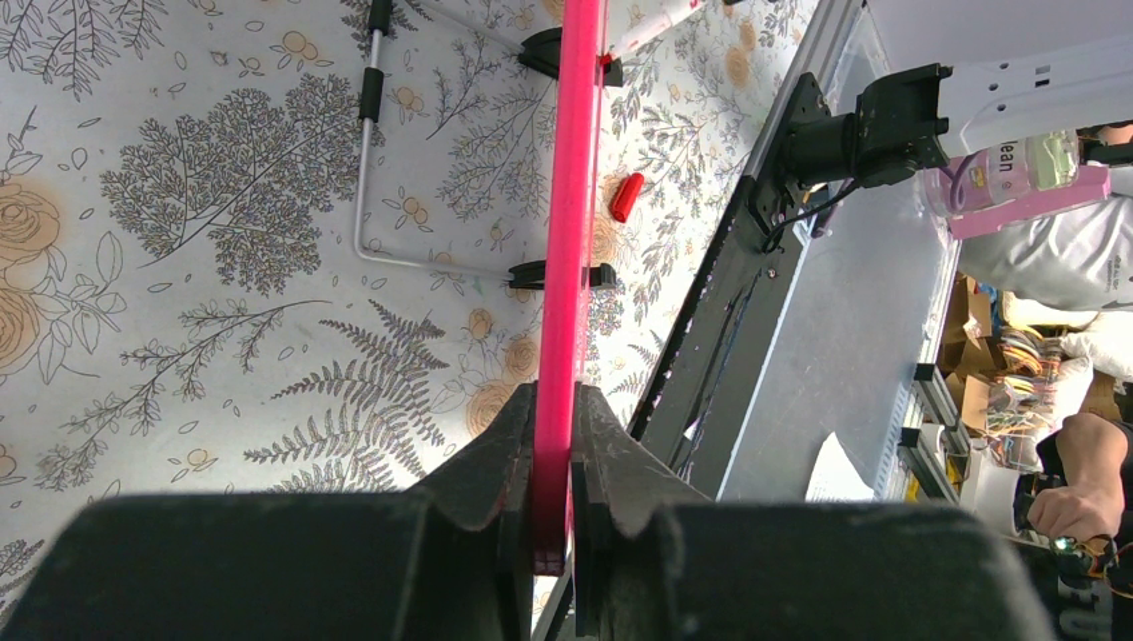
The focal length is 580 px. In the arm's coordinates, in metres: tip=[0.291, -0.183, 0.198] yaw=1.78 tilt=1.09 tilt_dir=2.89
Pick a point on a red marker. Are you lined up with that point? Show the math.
Red marker: at (631, 186)
Where the gripper would land if it went straight down: (324, 374)
Gap right in the image ≈ 0.218 m
Gap up in the image ≈ 0.138 m
Image right, in the arm's axes = (cos(yaw), sin(yaw)) = (cos(1.78), sin(1.78)) = (-0.208, 0.978)
Image up, in the arm's axes = (-sin(yaw), cos(yaw)) = (-0.978, -0.208)
Move = gap right × image right + gap up × image up = 0.218 × (-0.208, 0.978) + 0.138 × (-0.978, -0.208) = (-0.180, 0.184) m
Goal = tip + move = (0.291, -0.183) + (-0.180, 0.184) = (0.111, 0.001) m
Length of the move = √((-0.180)² + 0.184²) = 0.257 m
Lined up (within 0.02 m)? 0.257 ≥ 0.02, so no
